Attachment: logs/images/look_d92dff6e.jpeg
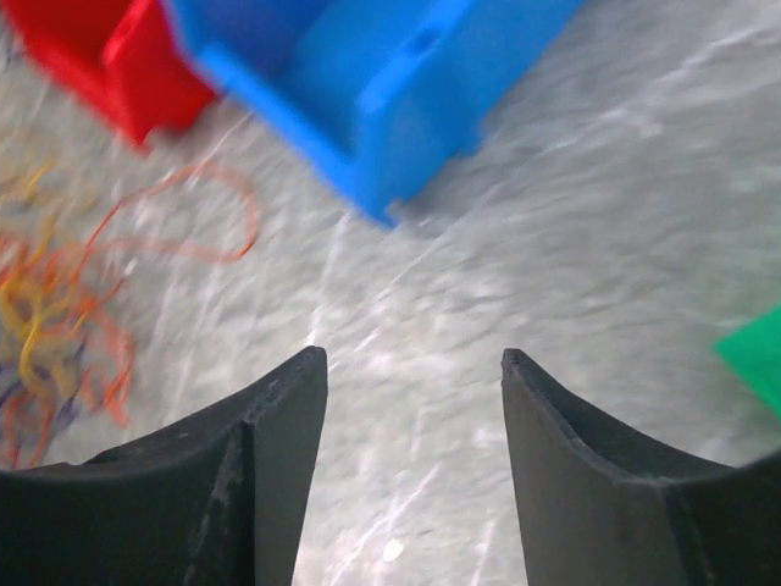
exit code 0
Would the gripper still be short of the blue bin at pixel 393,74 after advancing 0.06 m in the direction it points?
Yes.
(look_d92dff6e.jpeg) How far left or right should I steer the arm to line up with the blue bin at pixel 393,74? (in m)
Left by 0.009 m.
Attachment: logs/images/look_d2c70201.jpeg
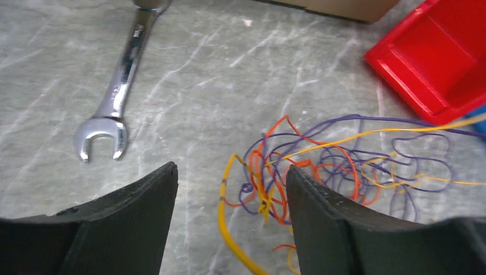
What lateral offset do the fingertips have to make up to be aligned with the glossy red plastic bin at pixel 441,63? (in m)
Right by 0.282 m.
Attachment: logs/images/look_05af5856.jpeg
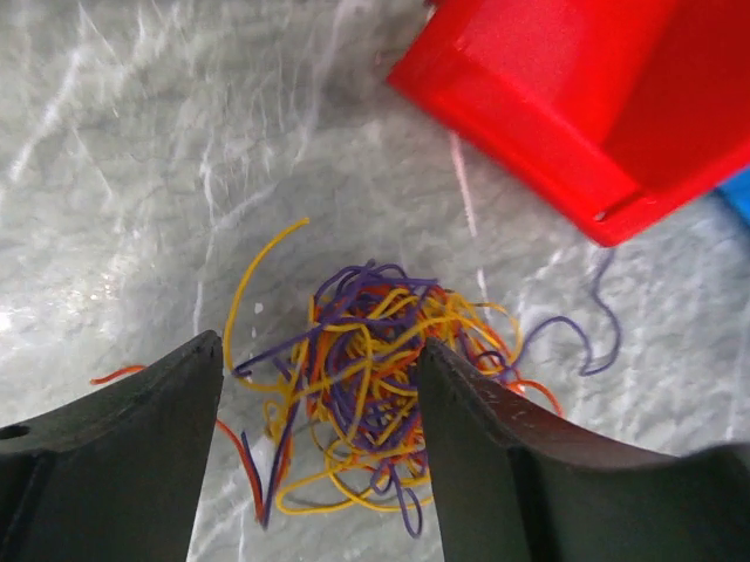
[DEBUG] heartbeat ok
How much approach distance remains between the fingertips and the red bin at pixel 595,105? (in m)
Approx. 0.139 m.
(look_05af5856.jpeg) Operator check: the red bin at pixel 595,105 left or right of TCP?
Right.
